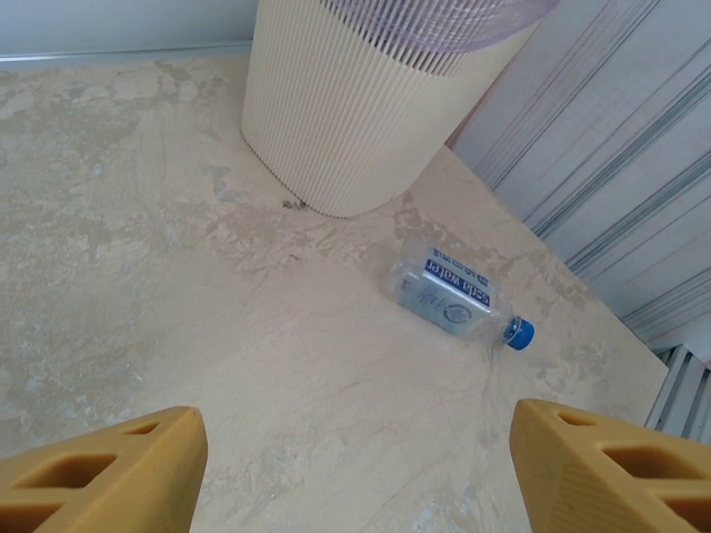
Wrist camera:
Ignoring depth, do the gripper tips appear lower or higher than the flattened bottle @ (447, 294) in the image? Lower.
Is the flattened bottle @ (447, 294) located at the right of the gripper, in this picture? Yes.
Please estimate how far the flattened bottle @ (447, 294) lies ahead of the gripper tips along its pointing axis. Approximately 29.8 cm.
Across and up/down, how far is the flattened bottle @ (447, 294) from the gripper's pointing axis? Right by 9.1 cm, then down by 14.1 cm.
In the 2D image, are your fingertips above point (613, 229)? No.
